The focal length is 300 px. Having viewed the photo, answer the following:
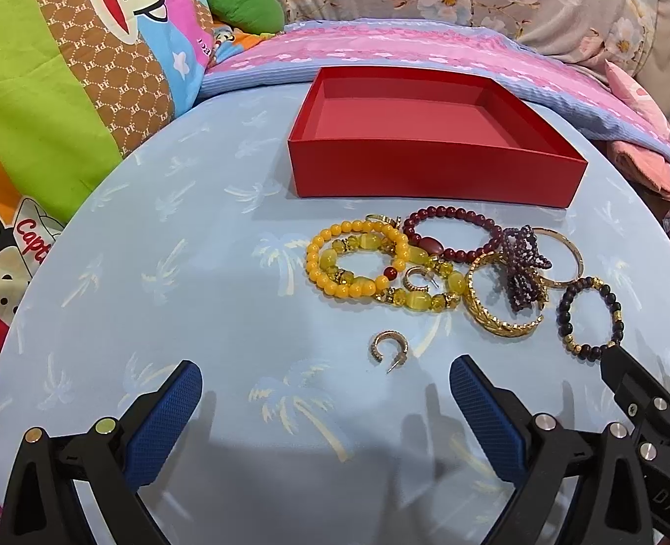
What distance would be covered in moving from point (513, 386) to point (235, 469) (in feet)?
0.45

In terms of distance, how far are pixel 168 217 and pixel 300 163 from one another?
12.2 cm

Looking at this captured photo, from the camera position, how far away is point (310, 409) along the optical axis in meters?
0.13

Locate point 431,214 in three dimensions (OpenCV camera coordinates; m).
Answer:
(0.069, -0.041, 0.206)

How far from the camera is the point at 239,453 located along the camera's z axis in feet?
0.37

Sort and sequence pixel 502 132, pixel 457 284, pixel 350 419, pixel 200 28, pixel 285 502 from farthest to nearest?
pixel 200 28 > pixel 502 132 > pixel 457 284 > pixel 350 419 > pixel 285 502

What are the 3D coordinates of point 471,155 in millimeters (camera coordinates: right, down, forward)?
(95, -80, 183)

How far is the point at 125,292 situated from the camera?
0.578ft

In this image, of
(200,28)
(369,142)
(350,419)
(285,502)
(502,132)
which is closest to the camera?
(285,502)

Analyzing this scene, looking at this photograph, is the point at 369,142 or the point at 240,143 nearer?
the point at 369,142

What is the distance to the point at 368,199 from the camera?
8.71 inches

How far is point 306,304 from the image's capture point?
166mm

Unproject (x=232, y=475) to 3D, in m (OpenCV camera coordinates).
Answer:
(-0.044, 0.090, 0.107)

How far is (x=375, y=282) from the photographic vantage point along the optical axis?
15.9cm

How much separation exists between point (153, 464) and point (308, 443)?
70 millimetres

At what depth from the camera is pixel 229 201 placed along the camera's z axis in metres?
0.23

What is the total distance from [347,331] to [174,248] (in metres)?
0.14

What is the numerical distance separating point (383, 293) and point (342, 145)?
101 millimetres

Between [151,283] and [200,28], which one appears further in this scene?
[200,28]

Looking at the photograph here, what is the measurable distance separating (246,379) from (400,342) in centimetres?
7.8

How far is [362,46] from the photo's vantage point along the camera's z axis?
521 mm

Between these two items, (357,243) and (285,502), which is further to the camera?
(357,243)

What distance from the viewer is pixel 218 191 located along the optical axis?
9.56 inches
